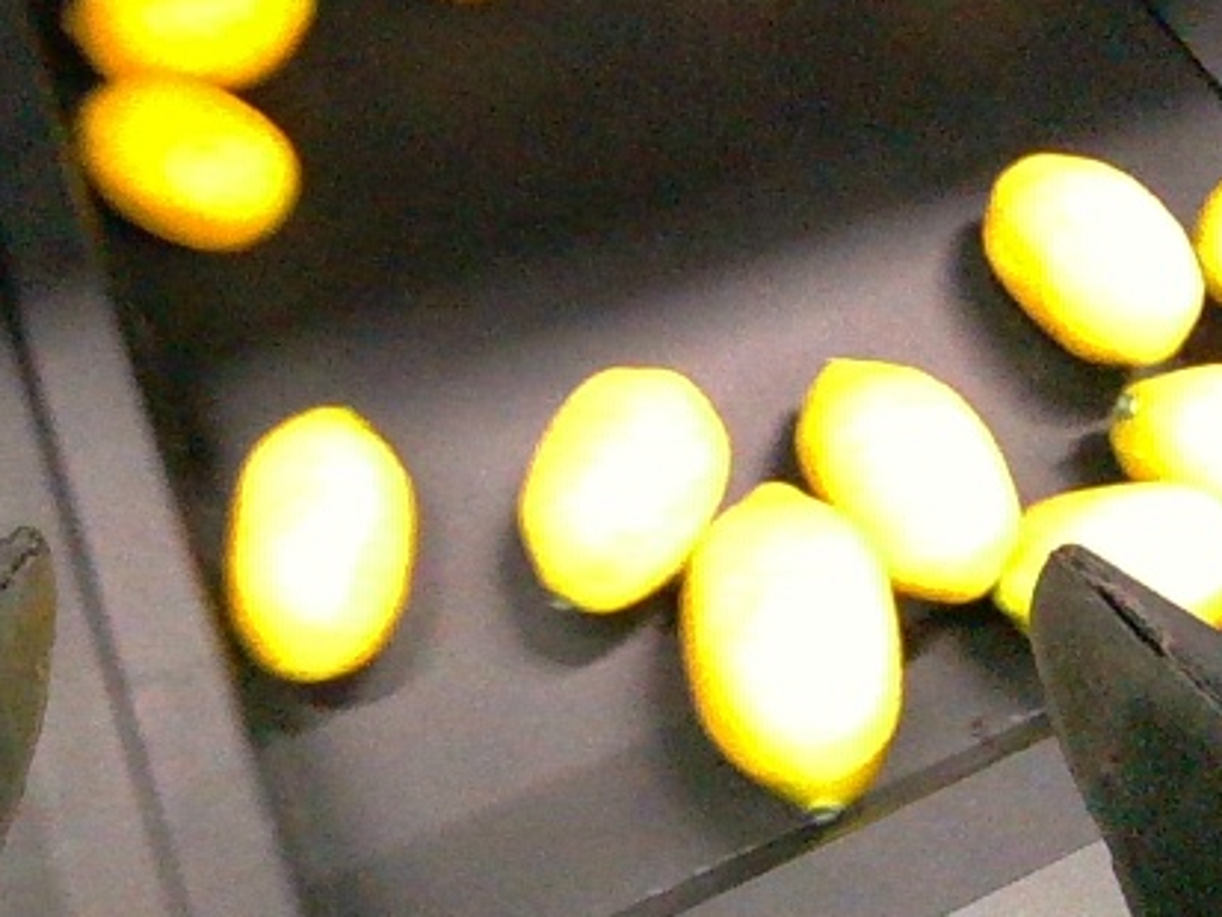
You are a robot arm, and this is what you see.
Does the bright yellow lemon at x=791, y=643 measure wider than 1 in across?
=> yes
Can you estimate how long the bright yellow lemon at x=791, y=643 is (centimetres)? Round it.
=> 9 cm
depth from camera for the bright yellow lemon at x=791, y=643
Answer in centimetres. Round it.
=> 31 cm
